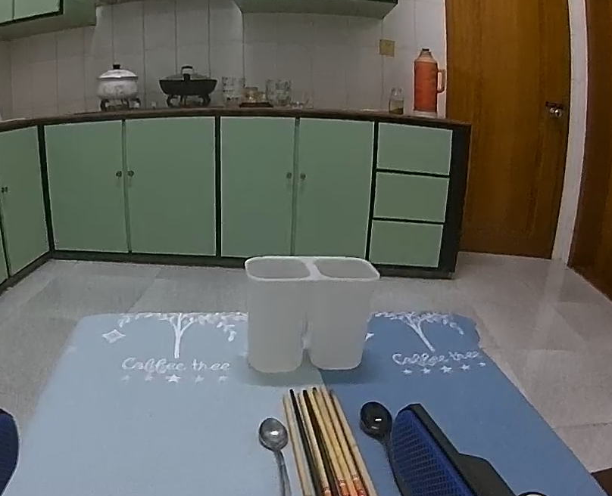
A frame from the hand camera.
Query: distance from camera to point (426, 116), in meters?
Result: It's 2.10 metres away.
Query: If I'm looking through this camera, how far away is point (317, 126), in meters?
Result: I'd estimate 2.08 metres.
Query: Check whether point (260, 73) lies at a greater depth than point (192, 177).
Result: Yes
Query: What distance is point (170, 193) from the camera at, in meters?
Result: The camera is 2.18 metres from point (170, 193).
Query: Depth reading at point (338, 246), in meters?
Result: Around 2.26 metres.
